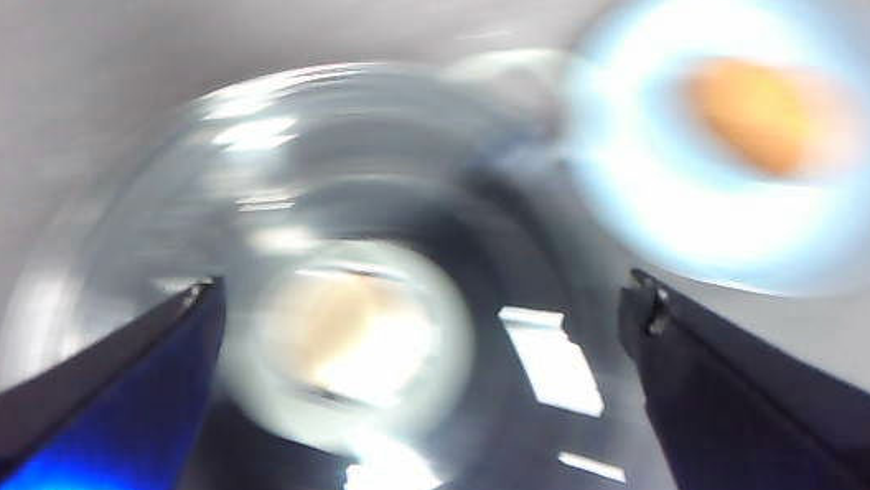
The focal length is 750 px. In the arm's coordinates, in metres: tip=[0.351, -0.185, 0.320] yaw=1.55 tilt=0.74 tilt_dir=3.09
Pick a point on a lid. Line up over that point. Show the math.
Lid: pixel (350, 246)
Where the gripper would land: (416, 372)
Error right in the image ≈ -0.024 m
Error up in the image ≈ 0.042 m
Image right, in the arm's axes = (cos(yaw), sin(yaw)) = (cos(1.55), sin(1.55)) = (0.021, 1.000)
Image up, in the arm's axes = (-sin(yaw), cos(yaw)) = (-1.000, 0.021)
Move = error right * image right + error up * image up = -0.024 * (0.021, 1.000) + 0.042 * (-1.000, 0.021) = (-0.043, -0.023) m
New position = tip + move = (0.351, -0.185) + (-0.043, -0.023) = (0.308, -0.208) m
Distance to move = sqrt((-0.043)^2 + (-0.023)^2) = 0.049 m
Lined up before moving (within 0.02 m)? 0.049 >= 0.02, so no
